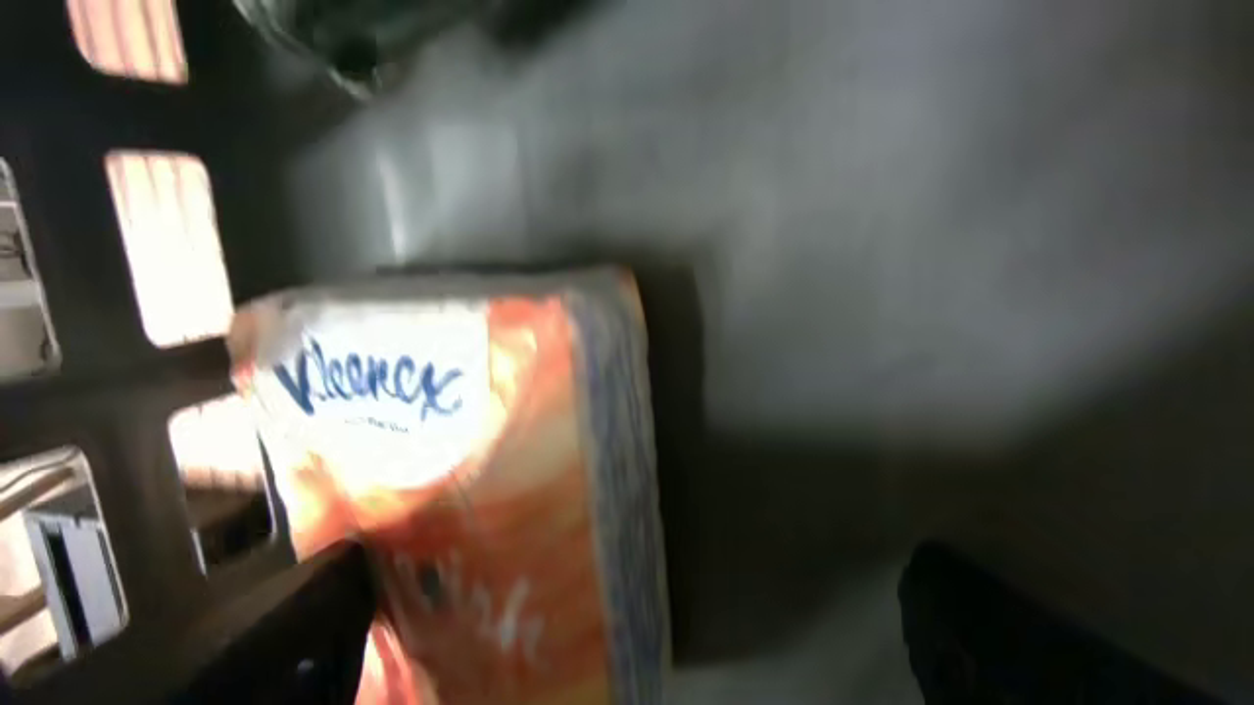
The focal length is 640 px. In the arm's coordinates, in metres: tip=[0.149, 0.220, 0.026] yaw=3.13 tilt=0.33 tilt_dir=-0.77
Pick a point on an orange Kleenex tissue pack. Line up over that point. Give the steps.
Orange Kleenex tissue pack: pixel (471, 451)
Going straight down, the gripper lands at: (625, 578)
Error right in the picture ≈ -0.015 m
Error up in the picture ≈ 0.025 m
Picture right, in the arm's axes = (cos(yaw), sin(yaw)) = (cos(3.13), sin(3.13)) = (-1.000, 0.012)
Picture up, in the arm's axes = (-sin(yaw), cos(yaw)) = (-0.012, -1.000)
Move = error right × picture right + error up × picture up = -0.015 × (-1.000, 0.012) + 0.025 × (-0.012, -1.000) = (0.015, -0.025) m
Goal = tip + move = (0.149, 0.220) + (0.015, -0.025) = (0.164, 0.195) m
Distance to move = √(0.015² + (-0.025)²) = 0.029 m
Lined up to begin with (within 0.02 m)? 0.029 ≥ 0.02, so no
